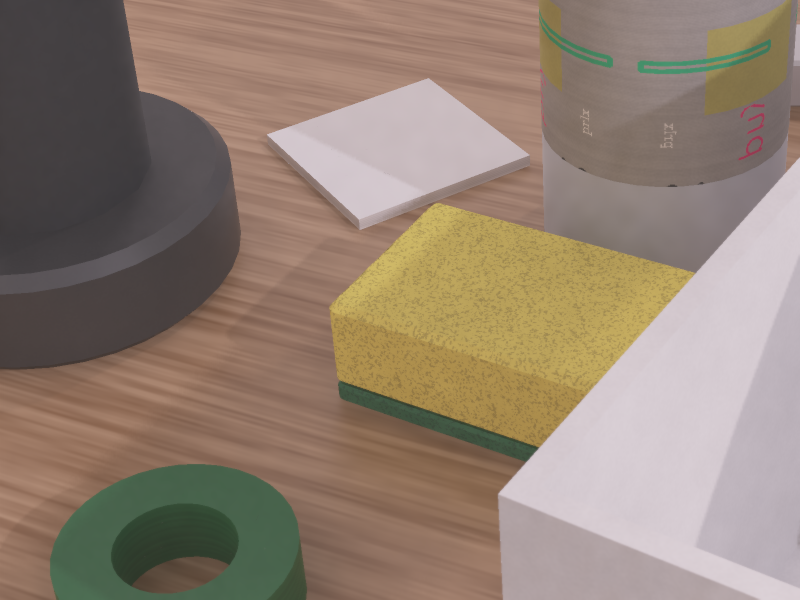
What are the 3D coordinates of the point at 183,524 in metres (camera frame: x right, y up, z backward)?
(-0.056, -0.058, -0.458)

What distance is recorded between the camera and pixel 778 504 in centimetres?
42.4

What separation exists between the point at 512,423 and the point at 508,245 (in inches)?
2.29

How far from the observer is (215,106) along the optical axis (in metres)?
0.658

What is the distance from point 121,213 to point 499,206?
5.09 inches

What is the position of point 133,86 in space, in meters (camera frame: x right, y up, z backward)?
(-0.081, 0.065, -0.540)

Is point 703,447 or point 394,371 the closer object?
point 703,447

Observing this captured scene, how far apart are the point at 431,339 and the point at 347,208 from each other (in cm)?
11.9

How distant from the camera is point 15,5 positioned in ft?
1.606

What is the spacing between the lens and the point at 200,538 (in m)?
0.461

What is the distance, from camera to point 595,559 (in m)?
0.295

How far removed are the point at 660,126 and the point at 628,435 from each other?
197 mm

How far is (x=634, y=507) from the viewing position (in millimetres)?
343

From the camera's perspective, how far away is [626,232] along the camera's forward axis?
1.749ft

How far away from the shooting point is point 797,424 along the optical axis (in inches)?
16.46

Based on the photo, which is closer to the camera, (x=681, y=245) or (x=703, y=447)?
(x=703, y=447)

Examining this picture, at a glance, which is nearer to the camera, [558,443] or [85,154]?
[558,443]
